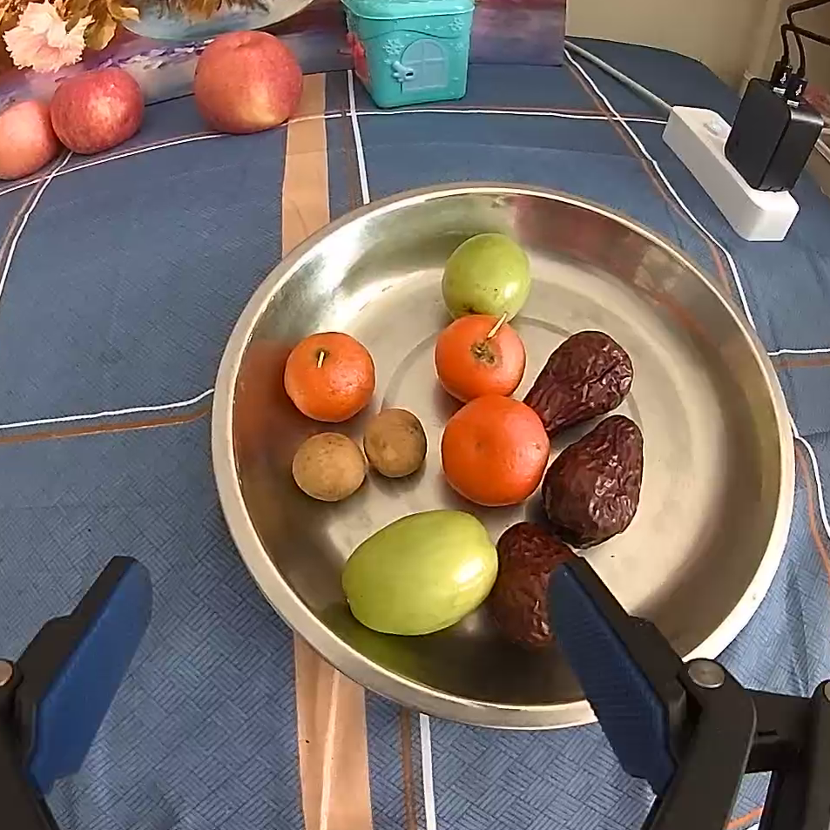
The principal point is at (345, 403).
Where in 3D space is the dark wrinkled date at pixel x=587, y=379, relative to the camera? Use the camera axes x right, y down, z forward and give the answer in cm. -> (9.2, -1.4, 18.9)
